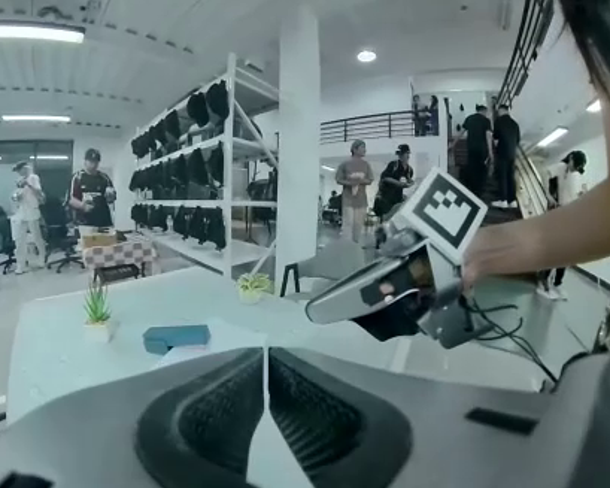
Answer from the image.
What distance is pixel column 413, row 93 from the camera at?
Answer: about 5.743 meters
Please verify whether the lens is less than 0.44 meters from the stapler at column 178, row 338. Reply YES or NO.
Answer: YES
